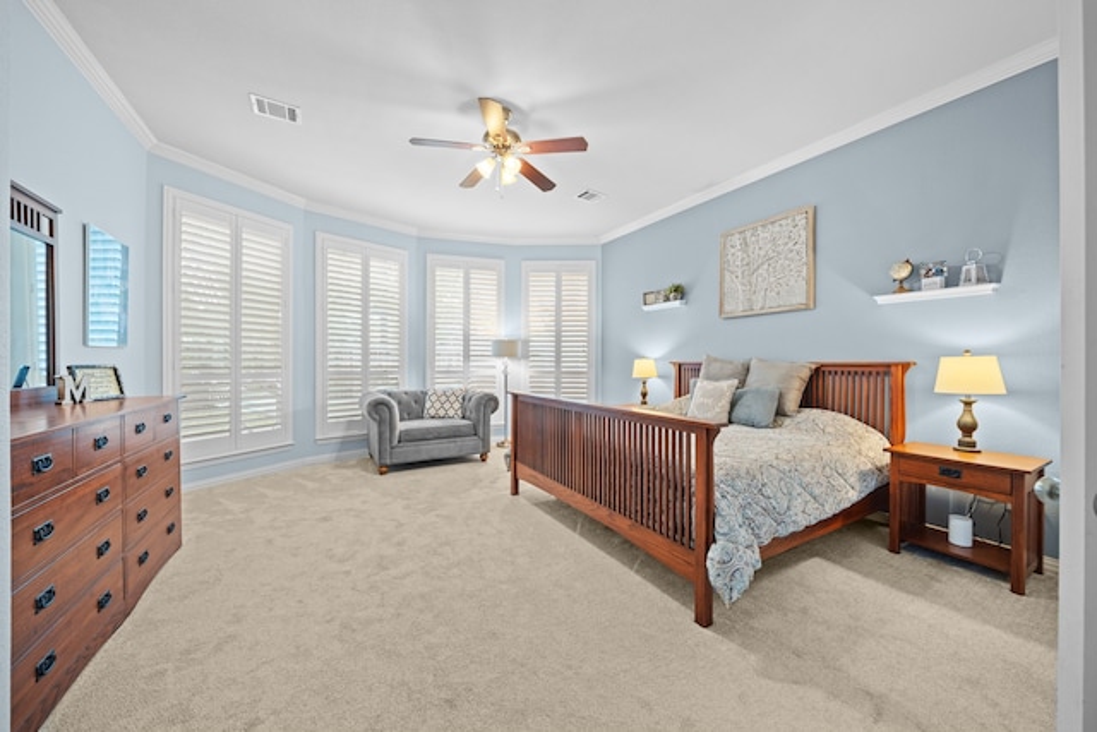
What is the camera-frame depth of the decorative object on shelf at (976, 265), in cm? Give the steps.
Opposite edges: (974, 248), (974, 286)
True span parallel to the image plane ≈ 22.5 cm
Apparent span = 286 - 248 = 38 px
Focal length ≈ 450 px
Distance = focal length * true span / apparent span = 450 * 22.5 / 38 = 266.4 cm
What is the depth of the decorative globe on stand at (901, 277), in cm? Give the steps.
Opposite edges: (906, 258), (897, 293)
True span parallel to the image plane ≈ 23.9 cm
Apparent span = sqrt((906 - 897)^2 + (293 - 258)^2) = 36 px
Distance = focal length * true span / apparent span = 450 * 23.9 / 36 = 298.8 cm
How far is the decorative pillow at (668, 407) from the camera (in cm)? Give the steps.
Opposite edges: (653, 409), (690, 399)
True span parallel to the image plane ≈ 33.8 cm
Apparent span = sqrt((690 - 653)^2 + (409 - 399)^2) = 38 px
Distance = focal length * true span / apparent span = 450 * 33.8 / 38 = 400.3 cm
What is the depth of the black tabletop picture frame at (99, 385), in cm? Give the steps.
Opposite edges: (66, 367), (124, 396)
True span parallel to the image plane ≈ 35.4 cm
Apparent span = sqrt((124 - 66)^2 + (396 - 367)^2) = 65 px
Distance = focal length * true span / apparent span = 450 * 35.4 / 65 = 245.1 cm
